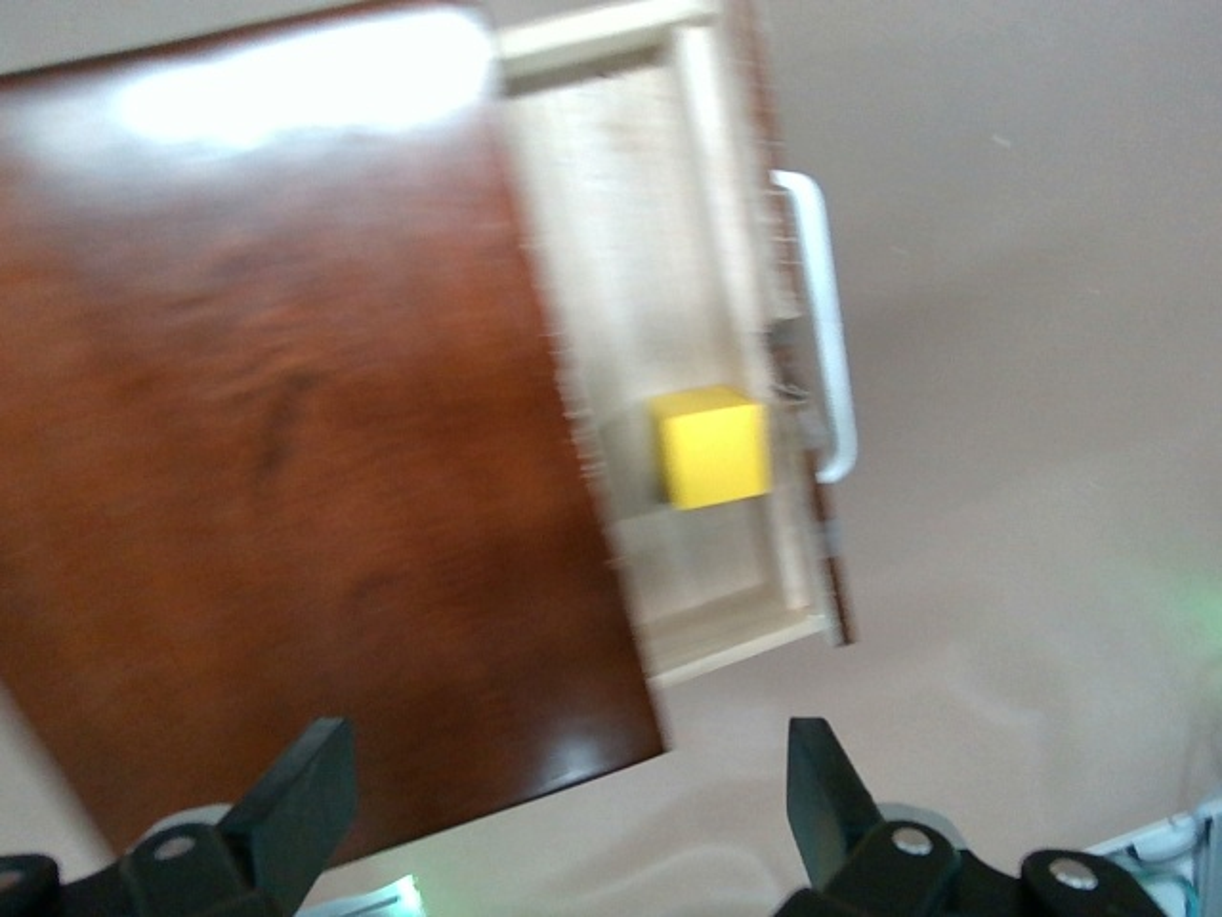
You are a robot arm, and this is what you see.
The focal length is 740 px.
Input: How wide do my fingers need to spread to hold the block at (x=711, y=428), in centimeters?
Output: Maybe 6 centimeters.
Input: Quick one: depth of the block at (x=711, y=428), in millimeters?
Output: About 373 millimeters.
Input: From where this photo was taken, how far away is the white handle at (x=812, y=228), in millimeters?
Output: 518 millimeters, roughly.
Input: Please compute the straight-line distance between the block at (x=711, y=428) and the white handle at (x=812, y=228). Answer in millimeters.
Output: Roughly 226 millimeters.
